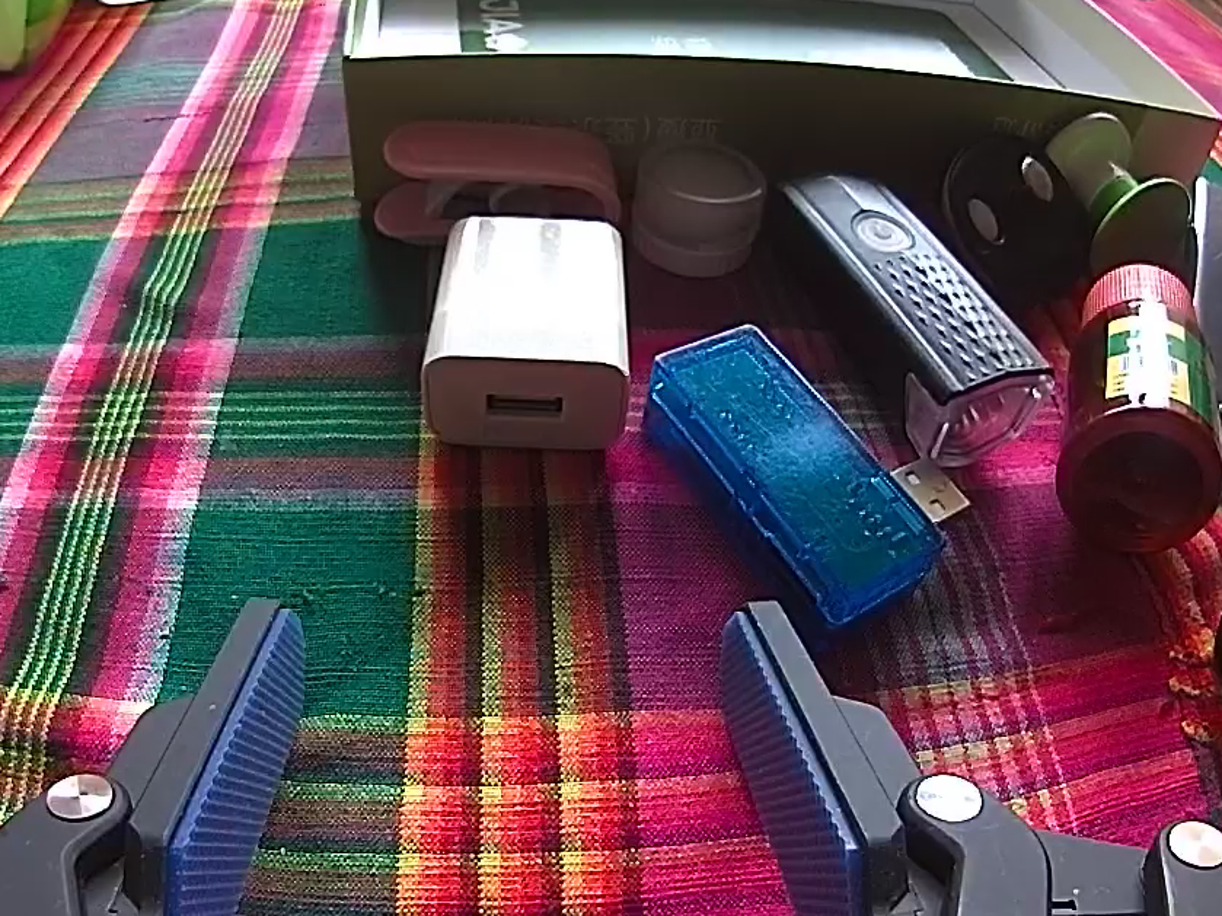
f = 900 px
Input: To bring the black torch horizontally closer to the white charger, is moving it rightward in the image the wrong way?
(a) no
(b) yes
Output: b
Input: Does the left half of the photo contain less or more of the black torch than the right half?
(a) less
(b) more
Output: a
